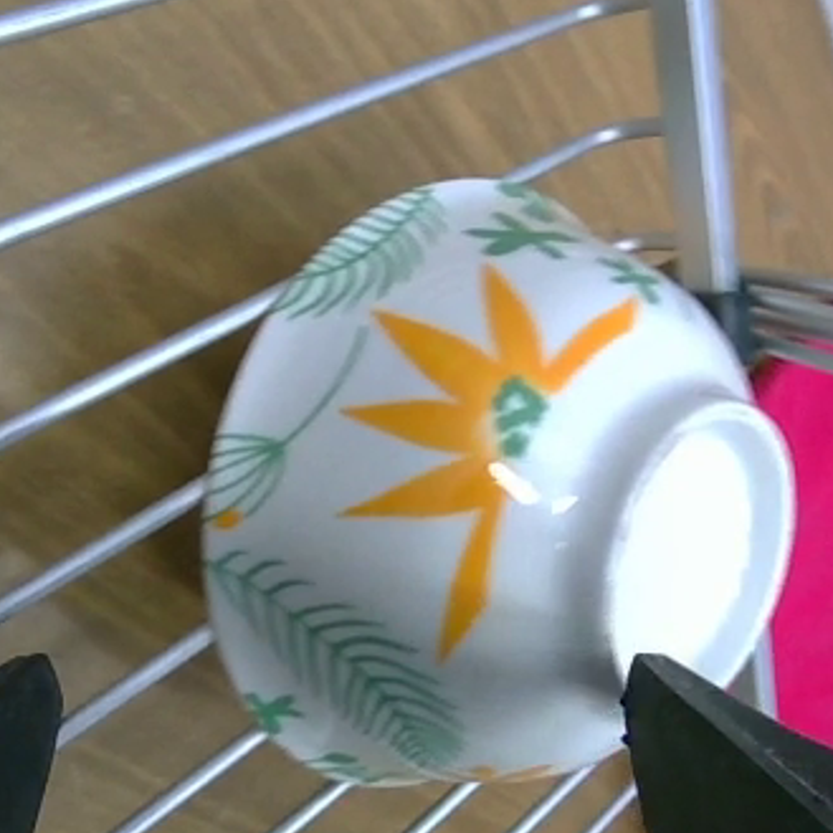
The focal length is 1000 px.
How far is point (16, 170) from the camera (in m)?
0.17
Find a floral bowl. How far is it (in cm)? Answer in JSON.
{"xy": [502, 477], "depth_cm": 13.9}
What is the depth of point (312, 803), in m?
0.25
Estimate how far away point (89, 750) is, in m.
0.21
